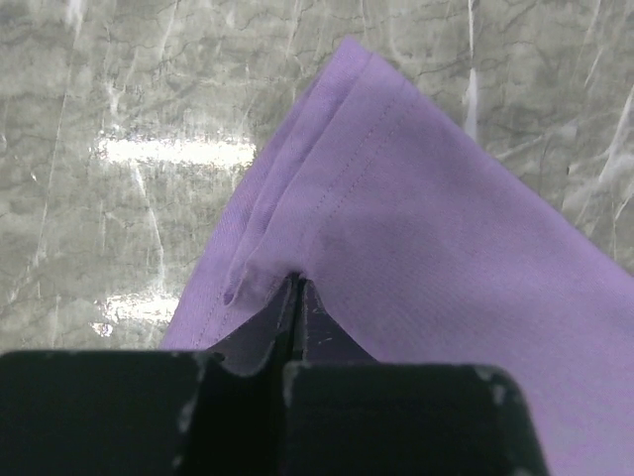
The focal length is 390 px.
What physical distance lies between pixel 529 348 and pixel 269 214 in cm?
12.2

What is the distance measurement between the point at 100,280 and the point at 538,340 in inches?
7.06

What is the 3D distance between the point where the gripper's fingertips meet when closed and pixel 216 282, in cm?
3.3

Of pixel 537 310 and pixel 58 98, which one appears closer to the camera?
pixel 58 98

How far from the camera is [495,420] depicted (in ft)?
0.099

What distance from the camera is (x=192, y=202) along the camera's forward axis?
14.6cm

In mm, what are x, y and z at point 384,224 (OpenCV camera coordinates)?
(27, -6, 149)

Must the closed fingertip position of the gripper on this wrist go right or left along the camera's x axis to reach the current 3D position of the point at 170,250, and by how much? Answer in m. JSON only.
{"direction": "left", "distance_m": 0.050}

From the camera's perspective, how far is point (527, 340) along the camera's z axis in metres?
0.161

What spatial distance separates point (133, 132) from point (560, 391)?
20.3cm

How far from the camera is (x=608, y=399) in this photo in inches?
6.61

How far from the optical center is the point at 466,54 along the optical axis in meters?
0.141

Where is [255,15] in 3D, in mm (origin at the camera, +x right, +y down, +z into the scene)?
(-21, -78, 134)

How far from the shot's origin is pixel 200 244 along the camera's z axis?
0.489 feet

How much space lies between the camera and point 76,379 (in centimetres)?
3.2

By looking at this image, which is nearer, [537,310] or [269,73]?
[269,73]

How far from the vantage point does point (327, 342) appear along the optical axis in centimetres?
8.5

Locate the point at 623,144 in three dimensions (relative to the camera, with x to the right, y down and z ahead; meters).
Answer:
(0.122, -0.038, 0.152)

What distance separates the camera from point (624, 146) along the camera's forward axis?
5.97 inches

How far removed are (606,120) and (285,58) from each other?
4.95 inches

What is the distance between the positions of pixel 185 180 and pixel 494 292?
129 millimetres

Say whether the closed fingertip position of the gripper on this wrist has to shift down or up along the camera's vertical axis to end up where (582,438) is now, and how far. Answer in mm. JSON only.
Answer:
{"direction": "down", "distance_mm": 71}

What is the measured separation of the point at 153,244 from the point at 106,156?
0.118 feet

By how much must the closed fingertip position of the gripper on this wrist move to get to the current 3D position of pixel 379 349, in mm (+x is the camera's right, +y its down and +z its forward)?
(32, 27, 11)
